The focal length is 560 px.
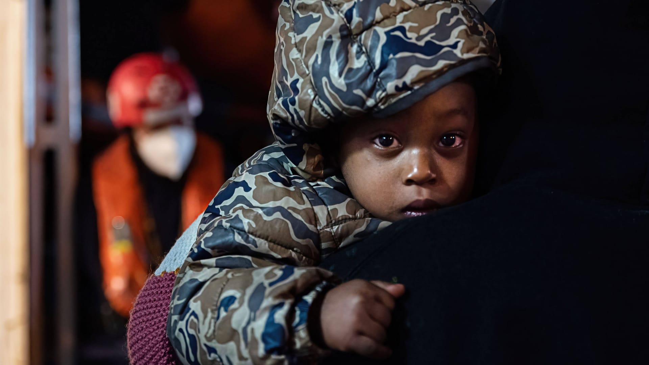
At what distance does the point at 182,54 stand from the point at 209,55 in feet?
0.41

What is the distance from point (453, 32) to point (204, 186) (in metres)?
2.08

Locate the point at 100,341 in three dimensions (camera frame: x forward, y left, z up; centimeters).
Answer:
(256, 103, -73)

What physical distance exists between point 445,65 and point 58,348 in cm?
251

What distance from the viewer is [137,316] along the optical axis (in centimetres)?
73

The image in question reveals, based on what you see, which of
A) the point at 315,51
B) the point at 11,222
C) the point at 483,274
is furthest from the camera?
the point at 11,222

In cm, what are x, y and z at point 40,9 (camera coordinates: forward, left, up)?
(254, 130, 79)

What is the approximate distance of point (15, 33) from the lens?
2504 mm

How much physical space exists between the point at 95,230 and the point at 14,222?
1.13ft

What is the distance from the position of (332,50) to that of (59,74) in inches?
90.3

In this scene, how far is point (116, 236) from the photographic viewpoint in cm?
252

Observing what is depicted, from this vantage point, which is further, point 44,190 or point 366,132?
point 44,190

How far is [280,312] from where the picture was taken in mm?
536

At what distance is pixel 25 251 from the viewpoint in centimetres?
250

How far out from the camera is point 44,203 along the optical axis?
8.46 feet

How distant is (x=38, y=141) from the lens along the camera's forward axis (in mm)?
2547

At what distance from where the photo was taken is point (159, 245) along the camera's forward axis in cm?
253

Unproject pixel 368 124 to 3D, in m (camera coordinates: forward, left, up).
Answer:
(0.72, -0.06, 0.07)

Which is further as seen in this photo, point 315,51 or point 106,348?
point 106,348

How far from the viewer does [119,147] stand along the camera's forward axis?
2.59m

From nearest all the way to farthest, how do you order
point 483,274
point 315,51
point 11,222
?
point 483,274, point 315,51, point 11,222

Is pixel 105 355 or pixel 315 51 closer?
pixel 315 51

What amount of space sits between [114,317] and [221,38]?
1399 mm
